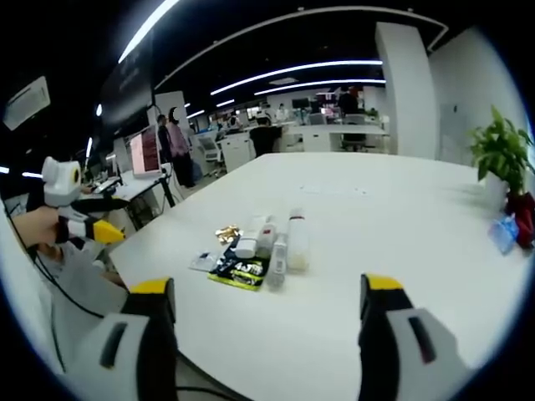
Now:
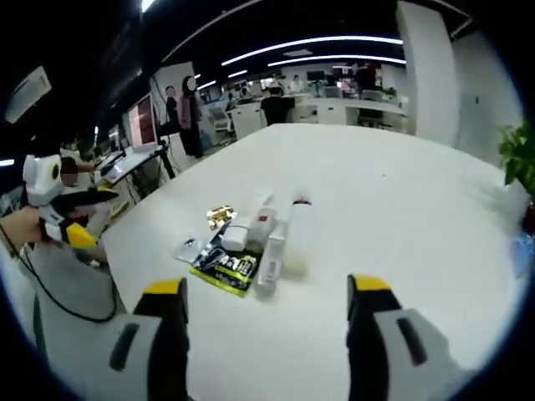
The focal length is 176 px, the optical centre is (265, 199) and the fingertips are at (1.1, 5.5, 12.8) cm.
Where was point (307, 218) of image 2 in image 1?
[304, 229]
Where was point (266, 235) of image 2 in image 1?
[271, 243]
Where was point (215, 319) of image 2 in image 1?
[235, 311]
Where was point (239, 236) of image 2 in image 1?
[250, 245]
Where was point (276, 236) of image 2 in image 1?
[280, 243]
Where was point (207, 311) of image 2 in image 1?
[226, 306]
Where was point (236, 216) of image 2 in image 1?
[244, 233]
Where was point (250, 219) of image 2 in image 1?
[257, 233]
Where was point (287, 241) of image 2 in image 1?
[288, 246]
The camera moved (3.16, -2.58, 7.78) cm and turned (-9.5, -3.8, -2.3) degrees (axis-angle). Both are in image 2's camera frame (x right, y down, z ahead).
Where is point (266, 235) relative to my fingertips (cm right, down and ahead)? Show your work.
Match in image 1: (271, 243)
Lens distortion: small
Corrected for the turn = (271, 243) rotated by (9.5, 3.8, 2.3) degrees = (281, 214)
Disparity in y = 214 - 235 = -21 px
Pixels from centre = 214 - 199 = 15 px
Depth = (focal length * move down - pixels from centre * move ahead) / disparity = (176 * (-2.58) - 15 * 7.78) / (-21) = (-454.08 - 116.7) / (-21) = -570.78 / (-21) = 27.2 cm
Right of the camera = (x - centre x) * depth / focal length = (266 - 265) * 27.2 / 176 = 0.2 cm
Down from the camera = (y - centre y) * depth / focal length = (235 - 199) * 27.2 / 176 = 5.6 cm
Offset = (right, down, depth) - fingertips = (0.2, 5.6, 27.2) - (1.1, 5.5, 12.8) = (-0.9, 0.1, 14.4) cm
Is that point where the fingertips would close? no
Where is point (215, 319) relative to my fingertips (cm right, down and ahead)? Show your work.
Match in image 1: (235, 311)
Lens distortion: too large to triangulate
Estimated depth ≈ 19.1 cm
Right of the camera ≈ -6.9 cm
Down from the camera ≈ 16.4 cm
Offset = (right, down, depth) - fingertips = (-6.9, 16.4, 19.1) - (1.1, 5.5, 12.8) = (-8.0, 10.9, 6.3) cm
Is that point where the fingertips would close? no
